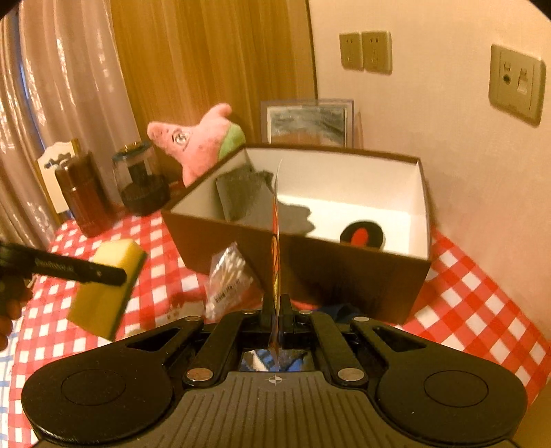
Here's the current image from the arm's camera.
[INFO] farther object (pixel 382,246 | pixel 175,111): Pixel 175,111
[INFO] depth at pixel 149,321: 34 centimetres
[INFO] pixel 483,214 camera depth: 30 centimetres
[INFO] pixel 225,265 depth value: 30 centimetres
